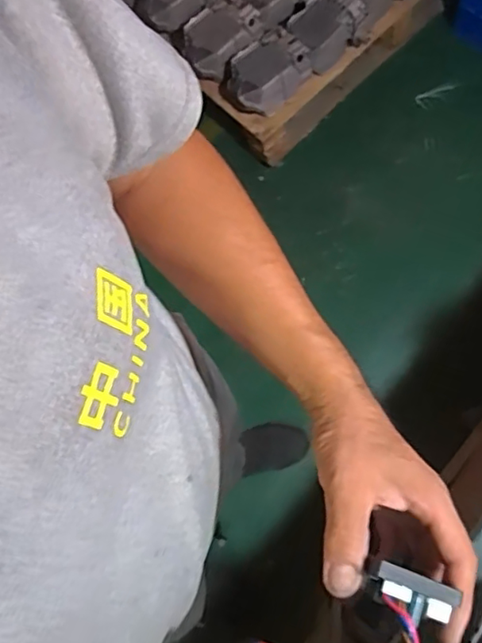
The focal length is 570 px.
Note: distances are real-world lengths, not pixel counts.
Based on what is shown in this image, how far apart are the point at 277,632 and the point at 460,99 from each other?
58.40 inches

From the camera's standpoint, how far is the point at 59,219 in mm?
246

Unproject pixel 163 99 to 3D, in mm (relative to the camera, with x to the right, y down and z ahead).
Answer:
(-40, -125, 323)

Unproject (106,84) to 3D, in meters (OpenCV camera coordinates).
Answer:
(-0.065, -0.121, 0.298)

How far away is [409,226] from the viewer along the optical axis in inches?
58.53

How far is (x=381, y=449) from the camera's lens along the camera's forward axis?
1.180 ft

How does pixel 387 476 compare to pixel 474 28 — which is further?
pixel 474 28

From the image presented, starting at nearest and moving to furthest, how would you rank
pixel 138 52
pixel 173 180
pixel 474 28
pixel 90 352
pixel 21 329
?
pixel 21 329, pixel 90 352, pixel 138 52, pixel 173 180, pixel 474 28

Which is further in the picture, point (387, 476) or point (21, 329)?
point (387, 476)

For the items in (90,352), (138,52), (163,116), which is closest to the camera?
(90,352)

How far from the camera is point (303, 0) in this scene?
146.6cm

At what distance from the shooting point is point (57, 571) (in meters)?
0.242

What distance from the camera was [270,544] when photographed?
1.443 metres

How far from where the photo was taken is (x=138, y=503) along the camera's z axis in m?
0.322

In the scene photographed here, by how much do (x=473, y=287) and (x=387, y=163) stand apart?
0.440 metres

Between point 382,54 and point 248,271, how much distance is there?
4.831 feet

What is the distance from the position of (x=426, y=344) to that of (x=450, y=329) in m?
0.091

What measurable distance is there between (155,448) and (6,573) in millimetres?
120

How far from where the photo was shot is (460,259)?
141.2 centimetres

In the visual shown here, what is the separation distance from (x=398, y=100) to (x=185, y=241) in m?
1.427

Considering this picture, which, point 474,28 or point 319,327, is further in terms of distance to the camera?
point 474,28

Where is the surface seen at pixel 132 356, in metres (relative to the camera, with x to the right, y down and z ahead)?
(-0.047, 0.015, 0.275)

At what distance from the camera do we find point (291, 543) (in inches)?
56.25
